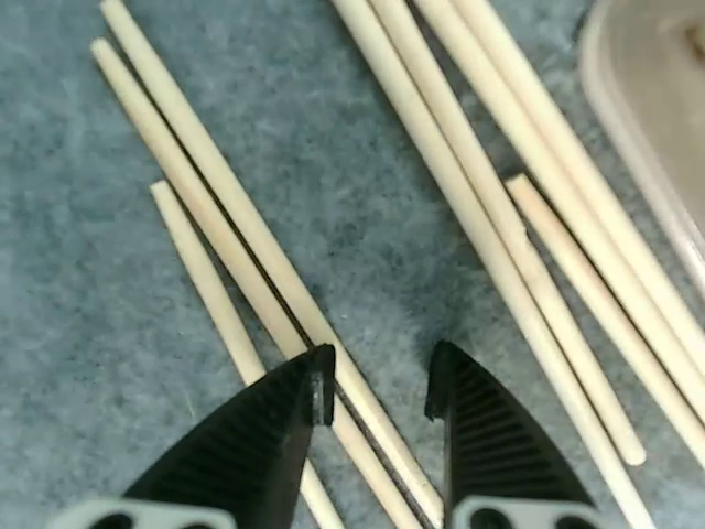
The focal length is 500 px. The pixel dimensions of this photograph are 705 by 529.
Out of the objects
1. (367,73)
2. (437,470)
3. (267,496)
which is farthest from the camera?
(437,470)

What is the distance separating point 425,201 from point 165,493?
0.246ft

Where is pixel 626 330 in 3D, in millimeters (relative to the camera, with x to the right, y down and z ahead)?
(61, 15, 117)

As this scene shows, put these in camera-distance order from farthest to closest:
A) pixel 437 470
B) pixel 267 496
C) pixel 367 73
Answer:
pixel 437 470 > pixel 367 73 > pixel 267 496

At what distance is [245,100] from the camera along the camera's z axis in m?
0.106

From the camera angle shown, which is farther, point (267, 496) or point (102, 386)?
point (102, 386)

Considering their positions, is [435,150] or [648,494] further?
[648,494]

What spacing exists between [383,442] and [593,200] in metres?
0.077

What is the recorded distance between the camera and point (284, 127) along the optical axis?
10.7 centimetres

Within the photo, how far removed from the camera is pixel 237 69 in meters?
0.104

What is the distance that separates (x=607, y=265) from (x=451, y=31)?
0.061m

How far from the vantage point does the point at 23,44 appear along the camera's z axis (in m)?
0.102

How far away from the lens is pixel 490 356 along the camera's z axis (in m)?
0.122

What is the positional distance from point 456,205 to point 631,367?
0.061 m

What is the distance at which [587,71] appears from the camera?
0.102 meters

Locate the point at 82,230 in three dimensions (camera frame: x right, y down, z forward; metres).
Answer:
(-0.064, -0.008, 0.113)

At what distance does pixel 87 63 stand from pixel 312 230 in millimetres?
58

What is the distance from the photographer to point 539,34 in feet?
0.334

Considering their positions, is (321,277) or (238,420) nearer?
(238,420)

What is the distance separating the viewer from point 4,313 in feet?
0.389

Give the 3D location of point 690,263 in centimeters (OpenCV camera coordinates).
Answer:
(7.5, 0.0, 11.5)

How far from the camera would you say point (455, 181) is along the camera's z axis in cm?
10.7

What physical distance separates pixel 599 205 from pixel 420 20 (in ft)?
0.178
